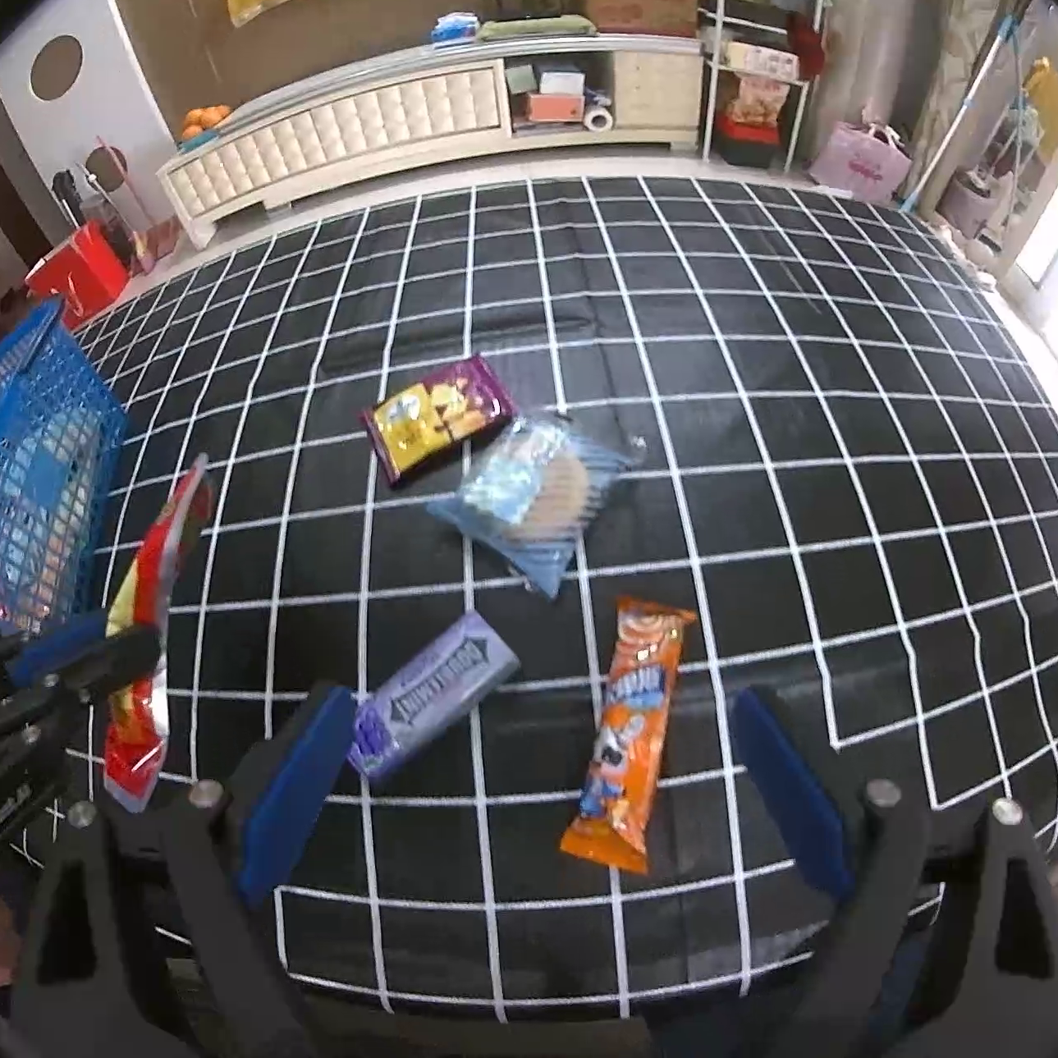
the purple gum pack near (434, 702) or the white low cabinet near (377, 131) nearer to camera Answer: The purple gum pack.
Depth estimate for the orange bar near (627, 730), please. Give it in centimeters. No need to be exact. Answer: 17 cm.
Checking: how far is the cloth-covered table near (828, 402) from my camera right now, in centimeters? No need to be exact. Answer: 25 cm.
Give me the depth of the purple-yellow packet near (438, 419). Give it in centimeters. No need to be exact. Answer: 25 cm.
